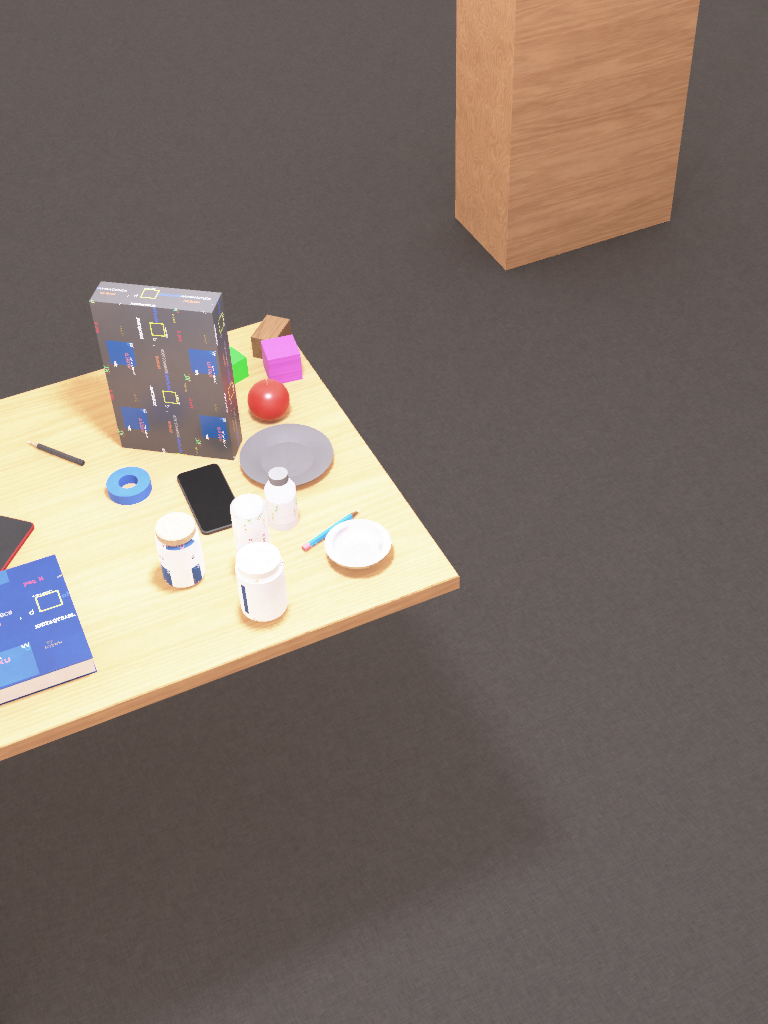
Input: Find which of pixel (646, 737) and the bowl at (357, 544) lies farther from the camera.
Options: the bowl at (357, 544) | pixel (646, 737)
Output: pixel (646, 737)
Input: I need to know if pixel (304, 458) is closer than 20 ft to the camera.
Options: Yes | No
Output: Yes
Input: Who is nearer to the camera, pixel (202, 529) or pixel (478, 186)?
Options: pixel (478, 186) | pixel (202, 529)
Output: pixel (202, 529)
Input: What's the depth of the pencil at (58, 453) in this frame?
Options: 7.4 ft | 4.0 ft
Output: 7.4 ft
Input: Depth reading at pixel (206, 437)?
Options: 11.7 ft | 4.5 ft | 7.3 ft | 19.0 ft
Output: 7.3 ft
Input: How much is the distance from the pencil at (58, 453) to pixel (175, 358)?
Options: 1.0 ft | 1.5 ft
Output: 1.0 ft
